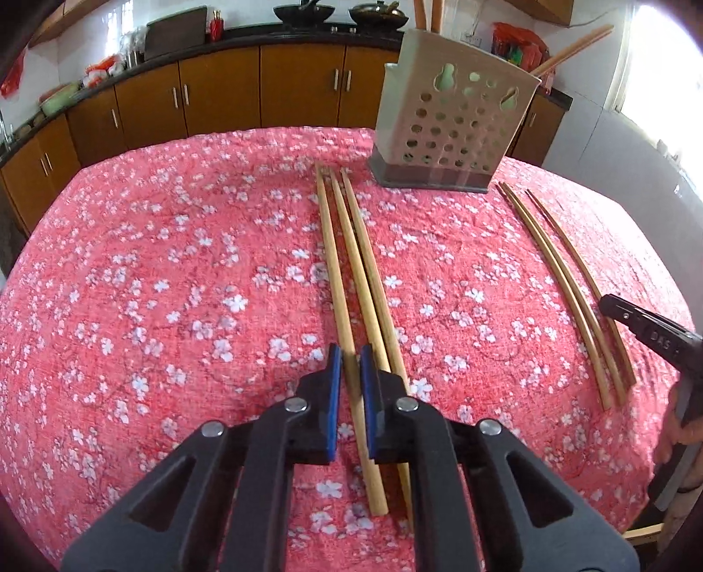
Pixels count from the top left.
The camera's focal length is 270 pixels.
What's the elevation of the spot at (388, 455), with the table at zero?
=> 45 millimetres.
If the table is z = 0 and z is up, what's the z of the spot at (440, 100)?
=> 88 millimetres.
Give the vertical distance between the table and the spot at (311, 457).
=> 44 millimetres.
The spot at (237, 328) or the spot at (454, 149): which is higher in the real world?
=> The spot at (454, 149).
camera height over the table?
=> 125 millimetres.
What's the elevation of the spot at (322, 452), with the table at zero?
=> 46 millimetres.
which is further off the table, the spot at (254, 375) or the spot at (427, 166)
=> The spot at (427, 166).
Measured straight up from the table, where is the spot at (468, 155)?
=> 41 millimetres.
